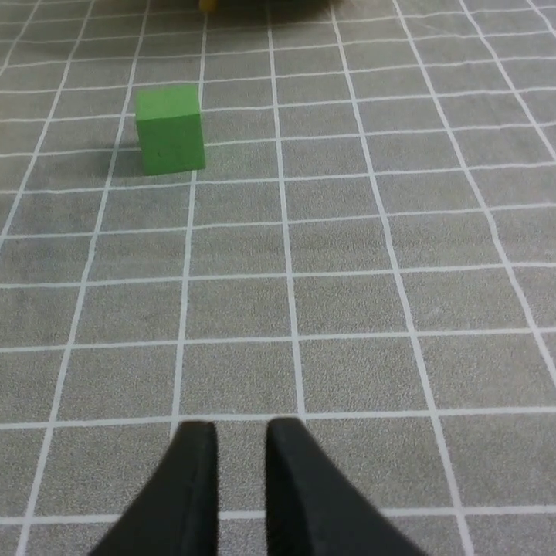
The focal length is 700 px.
How wide must the gripper open to fit around the small green cube? (in m) Roughly is fine.

The span of the small green cube from edge to edge is 0.03 m.

camera to the small green cube distance pls
(in m) Roughly is fine.

From where the picture was taken, the small green cube is about 0.37 m away.

